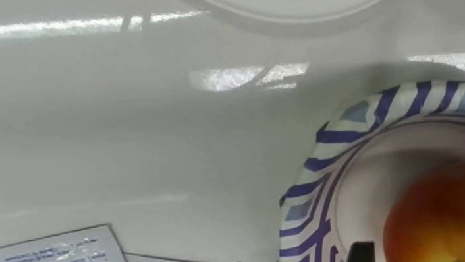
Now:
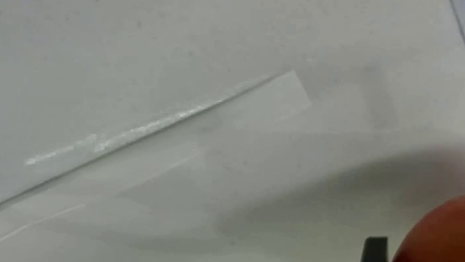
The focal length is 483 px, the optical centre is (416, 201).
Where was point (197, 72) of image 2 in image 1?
out of view
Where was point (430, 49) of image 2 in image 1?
out of view
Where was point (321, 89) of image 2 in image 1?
out of view
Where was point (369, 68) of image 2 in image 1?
out of view
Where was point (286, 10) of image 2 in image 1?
out of view
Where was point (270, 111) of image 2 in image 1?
out of view
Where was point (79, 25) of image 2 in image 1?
out of view
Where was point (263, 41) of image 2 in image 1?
out of view
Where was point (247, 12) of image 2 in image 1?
out of view
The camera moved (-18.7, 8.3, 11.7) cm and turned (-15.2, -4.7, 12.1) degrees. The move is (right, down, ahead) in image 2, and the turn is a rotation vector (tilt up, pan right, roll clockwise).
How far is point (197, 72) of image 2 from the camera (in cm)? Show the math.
In image 1: out of view, so can't triangulate
Depth by eye ≈ 15.4 cm
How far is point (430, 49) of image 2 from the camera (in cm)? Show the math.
In image 1: out of view, so can't triangulate
Depth by eye ≈ 16.3 cm
